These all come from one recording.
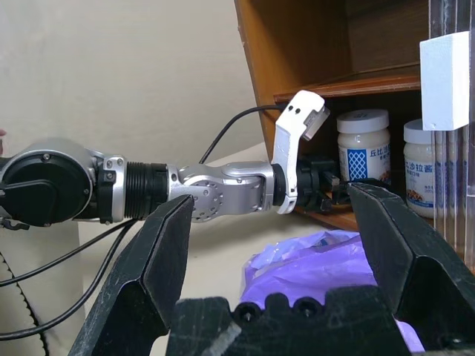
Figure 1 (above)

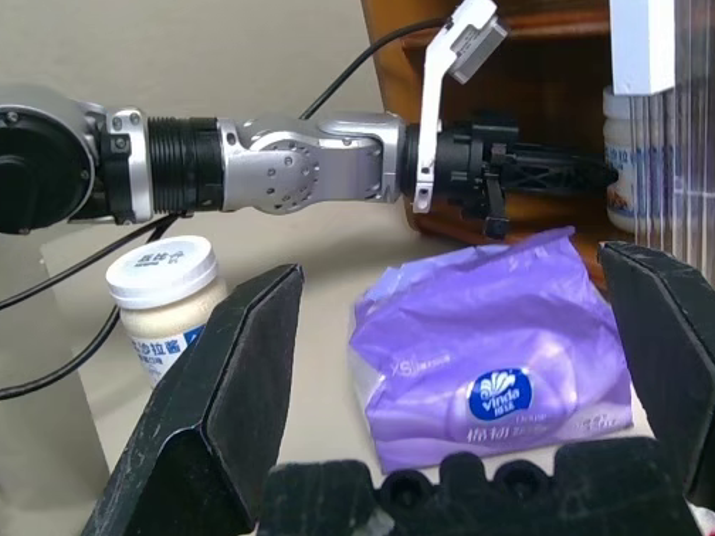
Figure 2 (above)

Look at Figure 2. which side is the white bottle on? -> left
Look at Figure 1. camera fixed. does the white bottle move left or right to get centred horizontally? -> left
